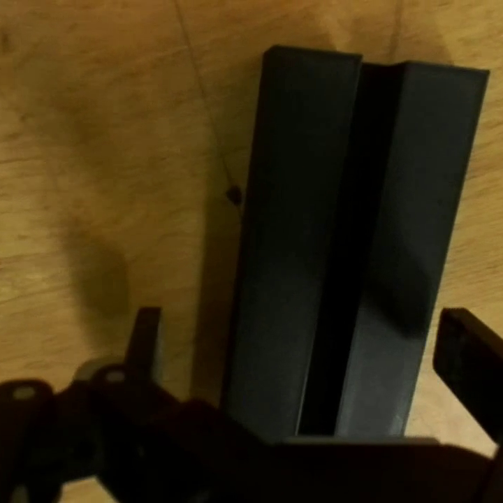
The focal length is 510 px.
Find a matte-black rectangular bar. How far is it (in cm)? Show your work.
Location: (359, 168)
Edges: (241, 238), (443, 264)
Span in the image = sqrt((443 - 241)^2 + (264 - 238)^2) = 204 px
Real span ≈ 6.1 cm
Depth = focal length * real span / span in the image = 510 * 6.1 / 204 = 15.2 cm
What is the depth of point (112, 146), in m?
0.158
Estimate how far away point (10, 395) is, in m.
0.104
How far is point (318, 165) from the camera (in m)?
0.149
